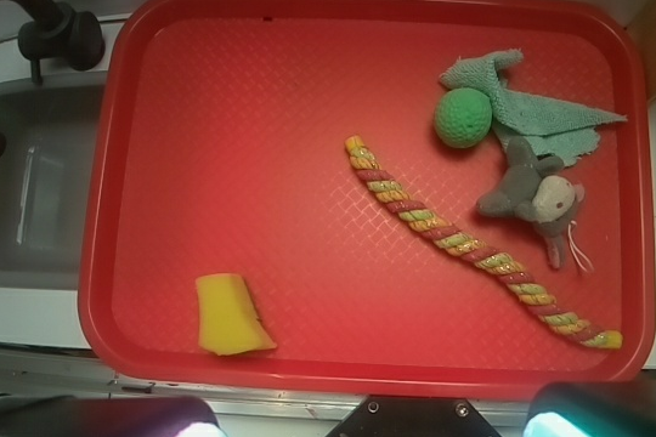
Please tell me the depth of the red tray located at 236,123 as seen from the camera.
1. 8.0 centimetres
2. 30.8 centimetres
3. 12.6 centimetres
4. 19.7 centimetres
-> 2
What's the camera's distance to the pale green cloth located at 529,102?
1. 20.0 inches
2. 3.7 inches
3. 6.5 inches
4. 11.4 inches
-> 4
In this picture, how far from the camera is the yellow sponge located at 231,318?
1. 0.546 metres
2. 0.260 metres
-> 2
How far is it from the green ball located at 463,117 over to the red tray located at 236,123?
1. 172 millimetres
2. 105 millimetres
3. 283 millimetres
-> 1
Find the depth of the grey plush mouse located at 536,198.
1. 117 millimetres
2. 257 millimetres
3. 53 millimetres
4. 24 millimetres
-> 2
